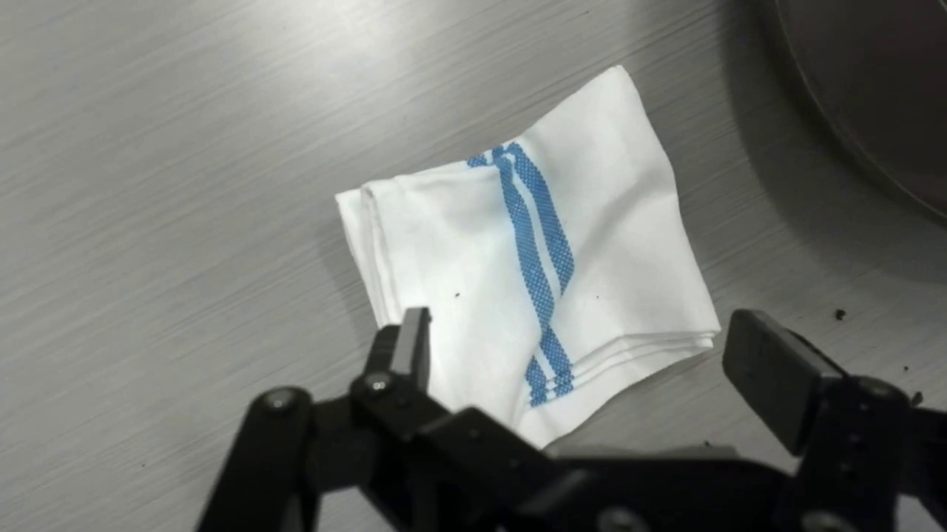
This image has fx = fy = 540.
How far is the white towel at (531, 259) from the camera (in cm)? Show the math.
True size ≈ 14.4 cm
Opposite edges: (482, 154), (600, 406)
Size in pixels = sqrt((600 - 482)^2 + (406 - 154)^2) = 278 px
Depth = focal length * true size / size in pixels = 540 * 14.4 / 278 = 28.0 cm
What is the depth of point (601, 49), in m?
0.289
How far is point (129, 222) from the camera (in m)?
0.279
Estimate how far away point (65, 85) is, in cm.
27.2
